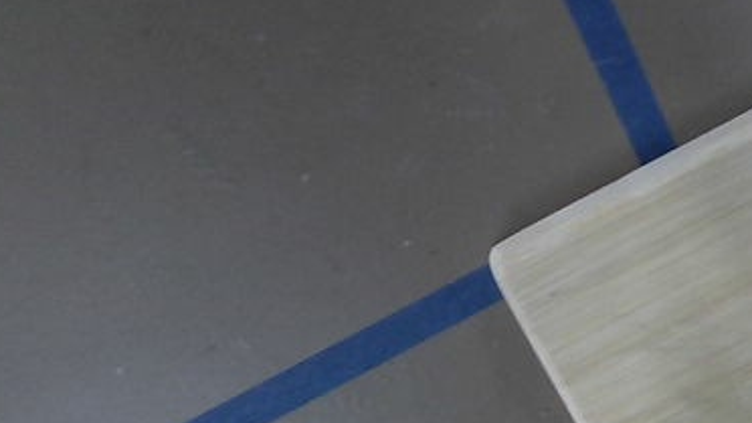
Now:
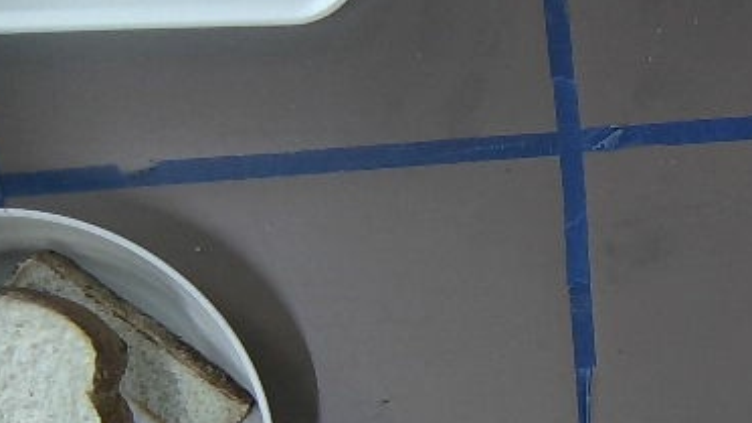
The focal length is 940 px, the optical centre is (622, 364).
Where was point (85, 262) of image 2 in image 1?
out of view
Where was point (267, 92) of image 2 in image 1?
out of view
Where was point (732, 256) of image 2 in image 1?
out of view
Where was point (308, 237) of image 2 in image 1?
out of view
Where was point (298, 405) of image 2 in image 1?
out of view
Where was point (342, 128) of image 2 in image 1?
out of view
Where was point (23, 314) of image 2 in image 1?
out of view
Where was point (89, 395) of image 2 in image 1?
out of view
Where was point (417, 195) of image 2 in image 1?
out of view
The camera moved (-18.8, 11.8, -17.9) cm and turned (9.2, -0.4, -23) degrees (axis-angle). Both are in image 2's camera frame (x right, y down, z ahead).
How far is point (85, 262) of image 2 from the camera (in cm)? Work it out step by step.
Same point in image 1: out of view, so can't triangulate
Depth by eye ≈ 39.6 cm
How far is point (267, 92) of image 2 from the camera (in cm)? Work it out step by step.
Same point in image 1: out of view, so can't triangulate
Depth by eye ≈ 39.0 cm
